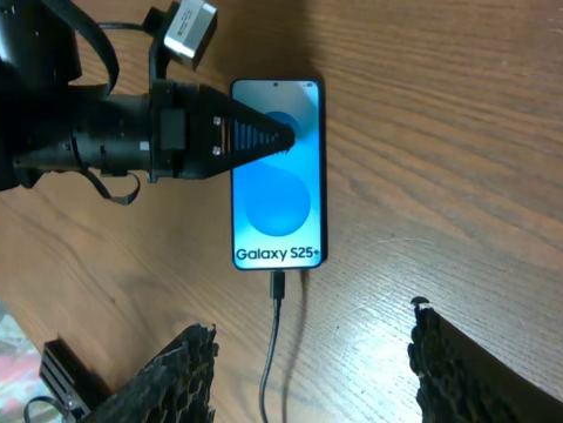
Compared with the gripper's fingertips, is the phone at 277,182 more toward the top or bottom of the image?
top

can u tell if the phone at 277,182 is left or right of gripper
left

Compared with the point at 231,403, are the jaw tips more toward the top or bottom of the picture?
top

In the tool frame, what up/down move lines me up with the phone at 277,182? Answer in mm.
40 down

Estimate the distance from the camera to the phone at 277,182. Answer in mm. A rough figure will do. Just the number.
317

